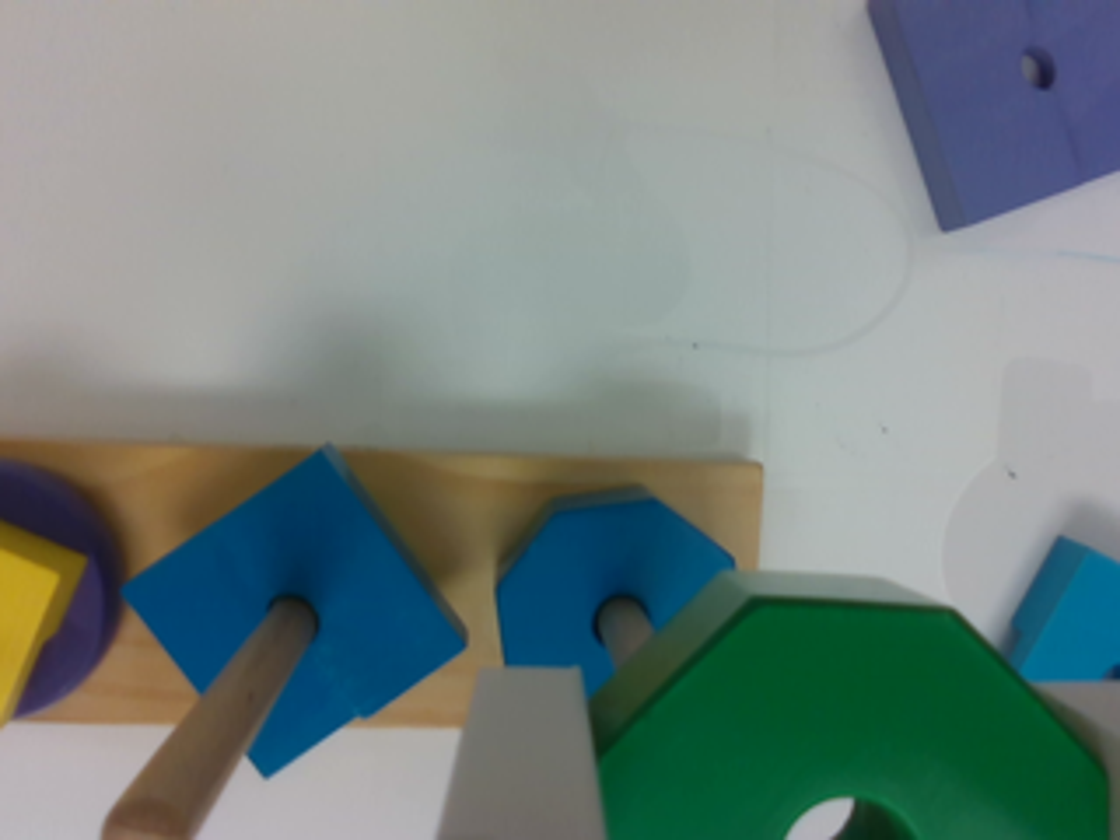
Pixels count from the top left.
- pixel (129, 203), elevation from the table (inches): 0
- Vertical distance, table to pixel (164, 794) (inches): 7
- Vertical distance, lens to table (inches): 14
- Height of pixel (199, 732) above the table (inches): 6
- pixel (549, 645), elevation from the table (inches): 2
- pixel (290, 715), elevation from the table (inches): 2
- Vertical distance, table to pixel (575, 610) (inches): 2
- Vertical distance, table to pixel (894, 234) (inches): 0
